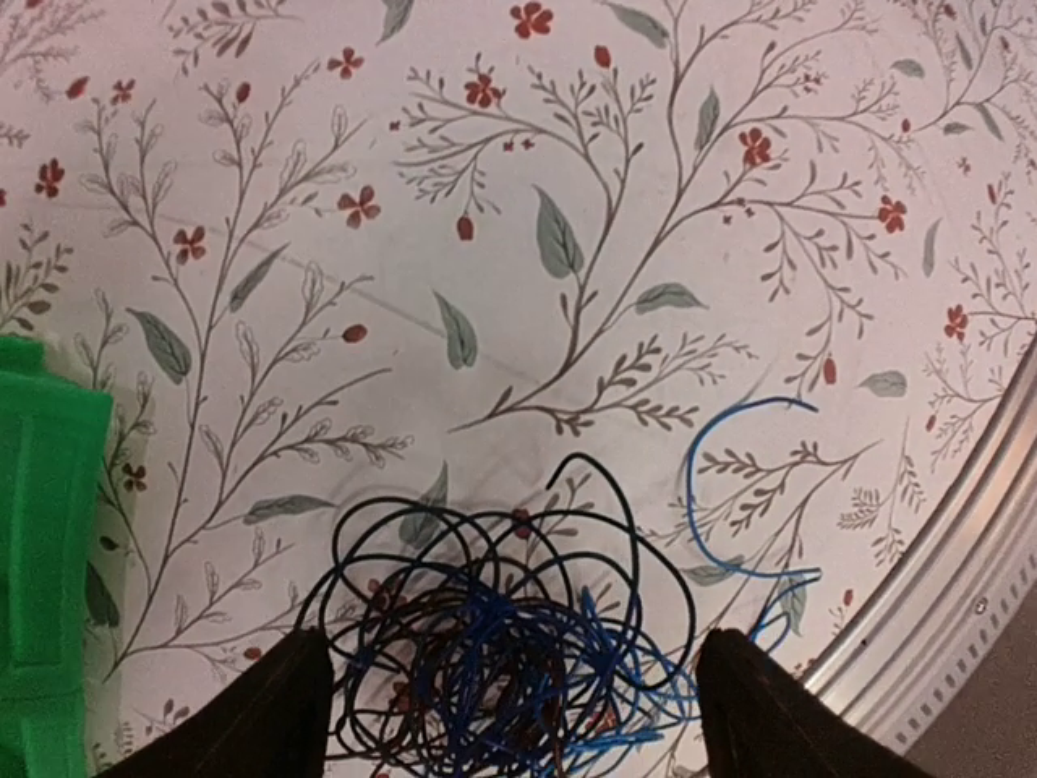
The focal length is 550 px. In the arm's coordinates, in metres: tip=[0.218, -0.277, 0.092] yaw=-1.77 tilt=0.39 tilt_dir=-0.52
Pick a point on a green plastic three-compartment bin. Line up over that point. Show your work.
Green plastic three-compartment bin: pixel (52, 420)
Where the gripper would land: (481, 515)
Gap right in the picture: about -0.133 m
Gap up in the picture: about 0.038 m
Picture right, in the arm's axes = (cos(yaw), sin(yaw)) = (cos(-1.77), sin(-1.77)) = (-0.198, -0.980)
Picture up, in the arm's axes = (-sin(yaw), cos(yaw)) = (0.980, -0.198)
Move = gap right * picture right + gap up * picture up = -0.133 * (-0.198, -0.980) + 0.038 * (0.980, -0.198) = (0.064, 0.123) m
Target = tip + move = (0.218, -0.277) + (0.064, 0.123) = (0.282, -0.154) m
Length of the move = sqrt(0.064^2 + 0.123^2) = 0.139 m
Lined up before moving (within 0.02 m)? 0.139 >= 0.02, so no
